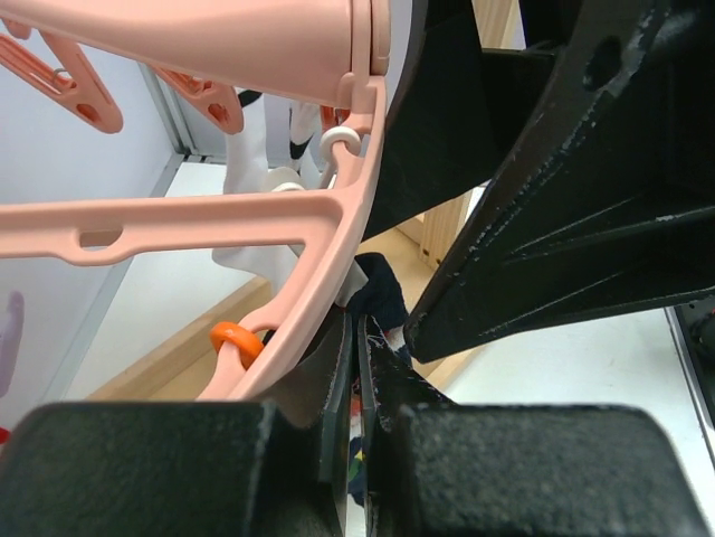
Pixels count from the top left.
The front-to-back separation from the spot at (473,384) back to the spot at (129,93) is 0.12 m.
The spot at (410,133) sits 0.16 m from the camera.
Relative to the camera, the spot at (219,235) sits at a depth of 0.11 m.
The image puts the spot at (628,100) at a depth of 0.08 m.
The spot at (413,79) has a depth from the camera of 0.15 m.
The distance between the lens and the spot at (588,214) is 0.10 m.
A straight line from the spot at (219,235) to the spot at (588,214) would be 0.09 m long.
